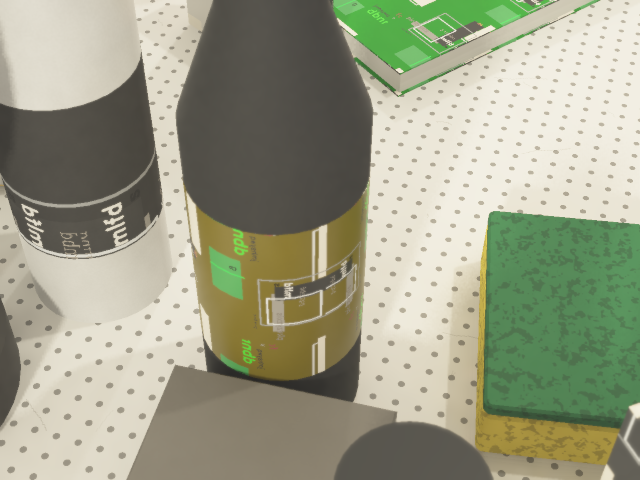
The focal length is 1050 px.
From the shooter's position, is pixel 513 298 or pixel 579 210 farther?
pixel 579 210

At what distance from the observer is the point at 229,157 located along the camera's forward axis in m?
0.298

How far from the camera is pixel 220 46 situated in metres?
0.286

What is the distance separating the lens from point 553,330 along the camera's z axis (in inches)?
15.60

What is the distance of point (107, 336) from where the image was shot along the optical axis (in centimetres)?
43.3

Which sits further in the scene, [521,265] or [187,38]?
[187,38]

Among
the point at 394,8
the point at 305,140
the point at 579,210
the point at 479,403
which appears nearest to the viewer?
the point at 305,140

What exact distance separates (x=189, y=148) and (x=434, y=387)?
162 mm

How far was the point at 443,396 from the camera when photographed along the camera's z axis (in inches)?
16.30

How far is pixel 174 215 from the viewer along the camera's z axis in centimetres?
48.1

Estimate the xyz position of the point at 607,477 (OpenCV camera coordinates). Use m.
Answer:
(0.062, 0.052, 0.228)

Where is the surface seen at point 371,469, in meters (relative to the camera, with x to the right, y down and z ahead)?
(0.010, 0.043, 0.196)

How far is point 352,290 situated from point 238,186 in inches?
2.78

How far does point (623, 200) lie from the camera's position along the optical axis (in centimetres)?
48.9

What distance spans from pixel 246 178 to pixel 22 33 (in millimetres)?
94

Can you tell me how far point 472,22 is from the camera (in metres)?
0.558

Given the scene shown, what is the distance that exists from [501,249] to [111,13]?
18.0 centimetres

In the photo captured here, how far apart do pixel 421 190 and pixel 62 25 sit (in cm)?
20.9

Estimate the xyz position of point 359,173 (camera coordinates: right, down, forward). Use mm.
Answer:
(12, -20, 317)

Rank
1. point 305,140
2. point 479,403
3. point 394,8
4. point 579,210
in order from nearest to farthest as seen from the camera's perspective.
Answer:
point 305,140, point 479,403, point 579,210, point 394,8

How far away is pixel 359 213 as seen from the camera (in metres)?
0.331

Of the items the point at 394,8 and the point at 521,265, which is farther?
the point at 394,8

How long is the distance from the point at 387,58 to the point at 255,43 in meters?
0.264
